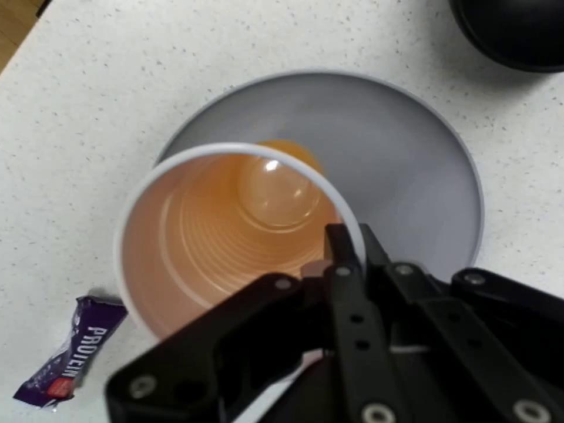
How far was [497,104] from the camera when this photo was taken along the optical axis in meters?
0.307

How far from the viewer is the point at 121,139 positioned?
0.317m

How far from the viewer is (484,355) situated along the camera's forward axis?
0.085m

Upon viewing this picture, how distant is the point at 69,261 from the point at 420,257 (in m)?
0.299

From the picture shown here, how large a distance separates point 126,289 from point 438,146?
240 millimetres

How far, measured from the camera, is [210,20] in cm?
28.1

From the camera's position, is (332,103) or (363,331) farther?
(332,103)

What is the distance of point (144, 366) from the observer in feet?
0.289

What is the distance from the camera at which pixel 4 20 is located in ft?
3.486

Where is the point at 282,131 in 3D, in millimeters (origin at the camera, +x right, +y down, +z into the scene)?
(0, -58, 311)

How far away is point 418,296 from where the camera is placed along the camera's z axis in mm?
113

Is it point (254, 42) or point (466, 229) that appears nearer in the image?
point (254, 42)

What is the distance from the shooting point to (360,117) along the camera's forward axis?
0.307 metres

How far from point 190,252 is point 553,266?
317 mm

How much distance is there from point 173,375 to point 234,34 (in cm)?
25.0

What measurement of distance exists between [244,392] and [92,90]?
0.265 meters

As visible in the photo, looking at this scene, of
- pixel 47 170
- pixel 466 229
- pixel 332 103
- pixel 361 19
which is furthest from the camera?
pixel 466 229

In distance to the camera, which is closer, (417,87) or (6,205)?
(417,87)

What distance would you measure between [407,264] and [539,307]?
0.036 metres

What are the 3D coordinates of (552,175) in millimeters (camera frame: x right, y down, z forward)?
(206, -27, 332)

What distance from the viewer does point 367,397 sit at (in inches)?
2.89

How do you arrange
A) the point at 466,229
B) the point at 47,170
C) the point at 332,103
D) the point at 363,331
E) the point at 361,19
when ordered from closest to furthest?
1. the point at 363,331
2. the point at 361,19
3. the point at 332,103
4. the point at 47,170
5. the point at 466,229

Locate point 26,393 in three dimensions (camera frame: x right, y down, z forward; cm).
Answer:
(-23.6, 16.8, 39.3)
